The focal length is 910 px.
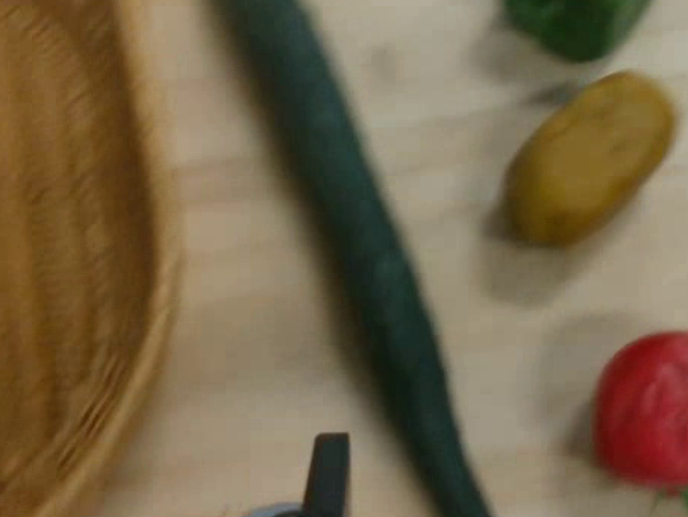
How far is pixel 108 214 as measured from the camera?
0.449 meters

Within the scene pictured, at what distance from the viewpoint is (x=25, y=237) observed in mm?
451

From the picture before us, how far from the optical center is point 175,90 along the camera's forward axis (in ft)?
1.582

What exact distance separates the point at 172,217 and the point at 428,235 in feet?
0.427

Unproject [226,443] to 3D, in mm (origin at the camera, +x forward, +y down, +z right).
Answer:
(411, 83, -52)

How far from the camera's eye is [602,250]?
43.0cm

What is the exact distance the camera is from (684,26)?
0.472 metres

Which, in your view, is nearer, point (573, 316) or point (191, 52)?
point (573, 316)

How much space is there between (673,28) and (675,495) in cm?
23.8

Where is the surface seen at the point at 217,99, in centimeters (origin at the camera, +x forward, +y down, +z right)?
(47.8, -8.1, -6.4)

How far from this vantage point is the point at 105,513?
40.4 centimetres

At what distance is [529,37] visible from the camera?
476mm

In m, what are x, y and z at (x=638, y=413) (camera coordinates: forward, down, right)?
(0.342, 0.059, 0.112)

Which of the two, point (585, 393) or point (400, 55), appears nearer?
point (585, 393)

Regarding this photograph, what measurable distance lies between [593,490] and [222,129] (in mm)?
251

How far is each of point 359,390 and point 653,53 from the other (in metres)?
0.229

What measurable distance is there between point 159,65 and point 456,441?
0.250 metres

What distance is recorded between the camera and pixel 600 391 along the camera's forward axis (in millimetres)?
363

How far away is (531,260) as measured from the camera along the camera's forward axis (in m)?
0.432

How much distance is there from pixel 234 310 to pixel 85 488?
4.49 inches

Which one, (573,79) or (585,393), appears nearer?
(585,393)
